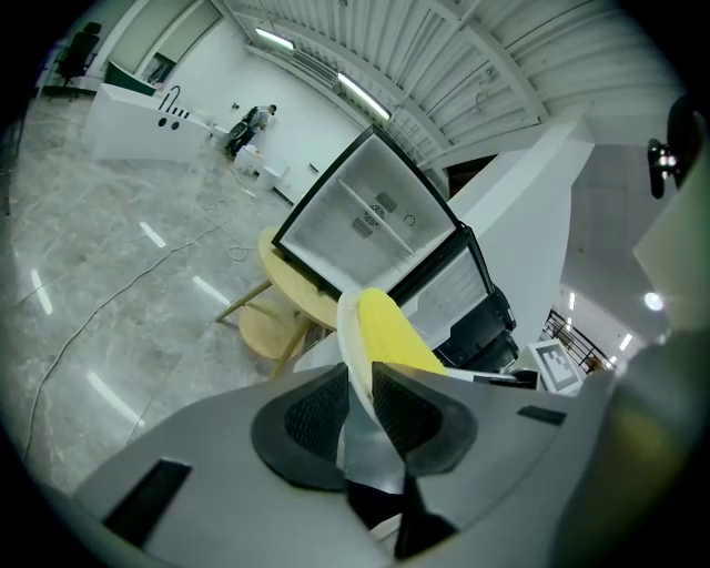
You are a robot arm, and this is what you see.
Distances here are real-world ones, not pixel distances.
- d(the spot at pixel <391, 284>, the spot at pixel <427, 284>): 12.2cm.
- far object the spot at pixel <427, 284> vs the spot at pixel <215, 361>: The spot at pixel <215, 361>.
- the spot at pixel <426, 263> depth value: 52.9cm.
